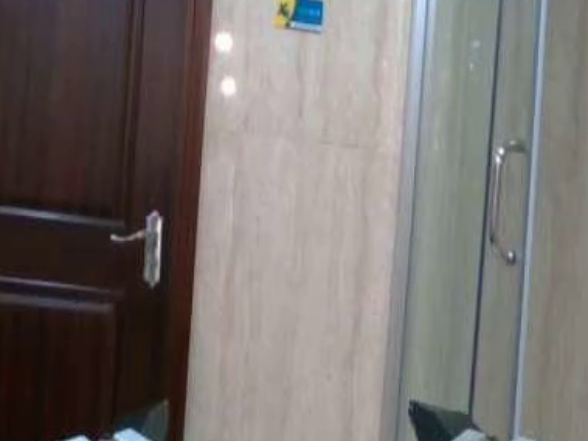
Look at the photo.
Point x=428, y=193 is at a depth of 1.3 m.
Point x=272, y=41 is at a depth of 1.3 m.
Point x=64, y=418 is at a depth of 1.2 m.
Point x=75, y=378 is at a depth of 1.2 m.
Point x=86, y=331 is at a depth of 1.2 m.
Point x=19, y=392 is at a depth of 1.2 m.
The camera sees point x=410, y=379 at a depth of 1.2 m.
